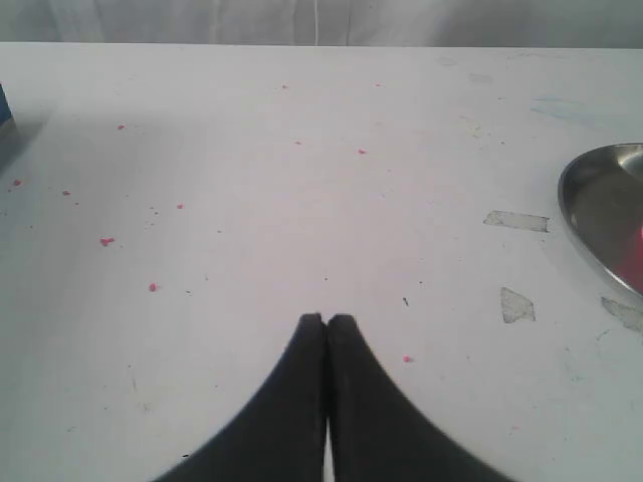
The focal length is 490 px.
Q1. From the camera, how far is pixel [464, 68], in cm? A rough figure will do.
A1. 67 centimeters

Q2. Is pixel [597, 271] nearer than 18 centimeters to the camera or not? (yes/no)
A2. no

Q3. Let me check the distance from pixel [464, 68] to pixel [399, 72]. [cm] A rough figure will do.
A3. 9 centimeters

